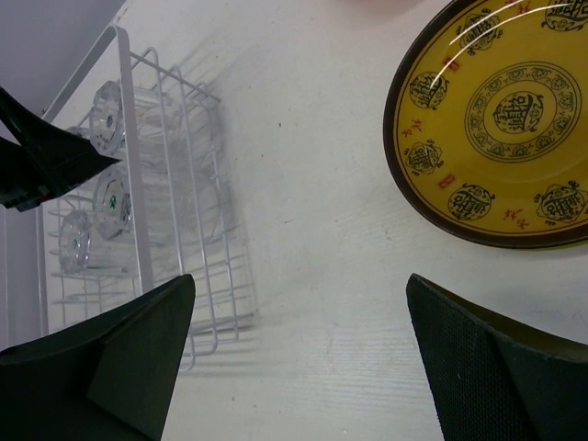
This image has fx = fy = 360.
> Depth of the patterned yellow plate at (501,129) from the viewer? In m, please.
Around 0.197 m.
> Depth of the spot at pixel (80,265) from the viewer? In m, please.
Around 0.352 m.
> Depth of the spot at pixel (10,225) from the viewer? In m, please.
Around 0.780 m.
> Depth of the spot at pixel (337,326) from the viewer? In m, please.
Around 0.288 m.
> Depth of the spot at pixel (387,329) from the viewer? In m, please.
Around 0.261 m.
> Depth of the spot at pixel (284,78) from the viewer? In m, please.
Around 0.334 m.
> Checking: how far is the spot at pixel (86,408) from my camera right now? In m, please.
Around 0.074 m.
